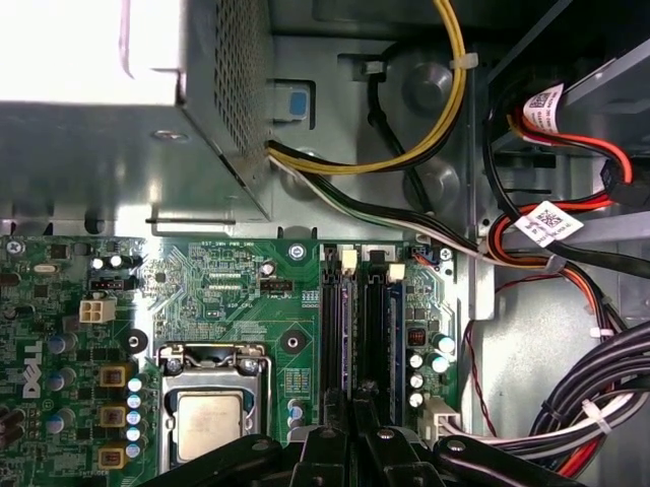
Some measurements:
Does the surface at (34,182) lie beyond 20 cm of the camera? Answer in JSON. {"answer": false}
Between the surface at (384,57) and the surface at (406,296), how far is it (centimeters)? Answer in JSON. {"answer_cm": 12.6}
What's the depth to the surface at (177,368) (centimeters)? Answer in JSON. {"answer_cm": 18.7}
